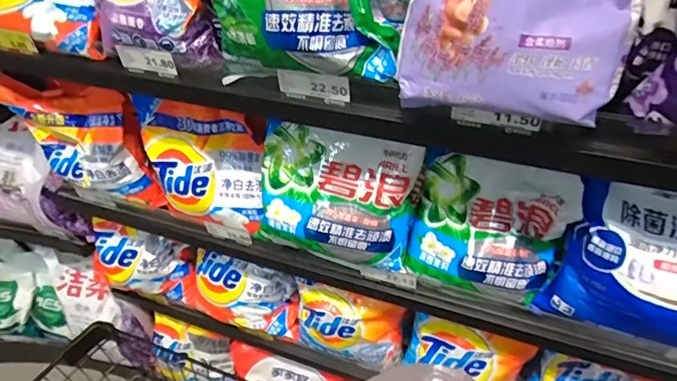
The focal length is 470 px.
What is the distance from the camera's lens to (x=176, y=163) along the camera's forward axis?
30.57 inches

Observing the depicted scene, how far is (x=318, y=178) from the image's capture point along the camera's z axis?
2.263 feet

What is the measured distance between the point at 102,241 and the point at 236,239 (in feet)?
1.408

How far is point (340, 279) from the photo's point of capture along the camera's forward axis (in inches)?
30.51

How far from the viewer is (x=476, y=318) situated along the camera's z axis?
0.707m

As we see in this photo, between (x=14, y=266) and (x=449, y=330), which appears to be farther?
(x=14, y=266)

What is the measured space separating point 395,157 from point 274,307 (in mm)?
519

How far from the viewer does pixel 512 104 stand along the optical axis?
0.421 m

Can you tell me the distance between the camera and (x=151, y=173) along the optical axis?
2.832 feet

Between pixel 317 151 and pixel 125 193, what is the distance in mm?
414

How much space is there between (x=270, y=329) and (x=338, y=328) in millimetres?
204

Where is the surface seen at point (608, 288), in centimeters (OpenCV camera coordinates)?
(32.4, 11.8, 56.0)

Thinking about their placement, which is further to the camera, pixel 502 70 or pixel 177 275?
pixel 177 275

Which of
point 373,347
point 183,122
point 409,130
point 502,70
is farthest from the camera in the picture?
point 373,347

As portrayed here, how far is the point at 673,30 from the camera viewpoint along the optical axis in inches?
15.53

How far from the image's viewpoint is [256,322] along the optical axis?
101.0 cm

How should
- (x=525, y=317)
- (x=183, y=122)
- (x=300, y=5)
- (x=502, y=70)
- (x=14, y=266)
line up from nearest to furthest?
(x=502, y=70), (x=300, y=5), (x=525, y=317), (x=183, y=122), (x=14, y=266)

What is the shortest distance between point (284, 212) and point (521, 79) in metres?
0.403

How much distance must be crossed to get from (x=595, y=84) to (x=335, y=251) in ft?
1.393

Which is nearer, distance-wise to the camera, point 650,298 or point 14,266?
point 650,298

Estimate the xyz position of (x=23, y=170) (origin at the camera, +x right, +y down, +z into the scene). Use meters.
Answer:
(-0.668, -0.043, 0.987)

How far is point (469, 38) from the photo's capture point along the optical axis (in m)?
0.404

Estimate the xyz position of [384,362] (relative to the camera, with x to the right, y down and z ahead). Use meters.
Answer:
(0.092, 0.347, 0.939)
